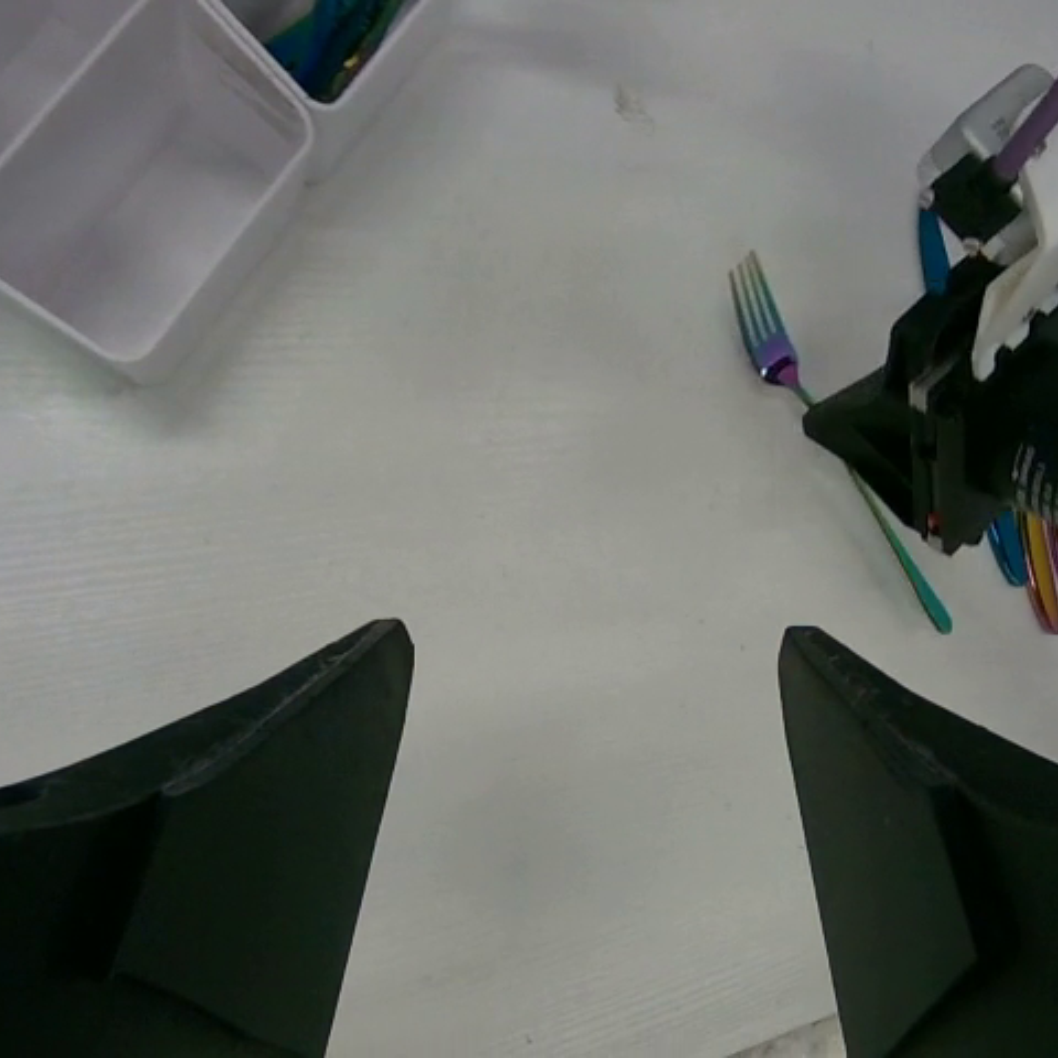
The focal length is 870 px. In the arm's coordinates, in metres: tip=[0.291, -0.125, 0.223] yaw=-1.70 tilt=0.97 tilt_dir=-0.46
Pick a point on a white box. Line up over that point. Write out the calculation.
White box: pixel (128, 148)
Where the gripper would land: (387, 590)
Gap right in the image ≈ -0.088 m
Gap up in the image ≈ 0.142 m
Image right, in the arm's axes = (cos(yaw), sin(yaw)) = (cos(-1.70), sin(-1.70)) = (-0.129, -0.992)
Image up, in the arm's axes = (-sin(yaw), cos(yaw)) = (0.992, -0.129)
Move = gap right * image right + gap up * image up = -0.088 * (-0.129, -0.992) + 0.142 * (0.992, -0.129) = (0.152, 0.069) m
Target = tip + move = (0.291, -0.125) + (0.152, 0.069) = (0.443, -0.056) m
Distance to move = sqrt(0.152^2 + 0.069^2) = 0.167 m
Already lined up (within 0.02 m)? 0.167 >= 0.02, so no
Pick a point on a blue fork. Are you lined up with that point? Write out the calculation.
Blue fork: pixel (774, 358)
Where the gripper would land: (387, 590)
Gap right in the image ≈ 0.169 m
Gap up in the image ≈ 0.105 m
Image right, in the arm's axes = (cos(yaw), sin(yaw)) = (cos(-1.70), sin(-1.70)) = (-0.129, -0.992)
Image up, in the arm's axes = (-sin(yaw), cos(yaw)) = (0.992, -0.129)
Move = gap right * image right + gap up * image up = 0.169 * (-0.129, -0.992) + 0.105 * (0.992, -0.129) = (0.082, -0.181) m
Target = tip + move = (0.291, -0.125) + (0.082, -0.181) = (0.373, -0.306) m
Distance to move = sqrt(0.082^2 + (-0.181)^2) = 0.199 m
Lined up (within 0.02 m)? 0.199 >= 0.02, so no
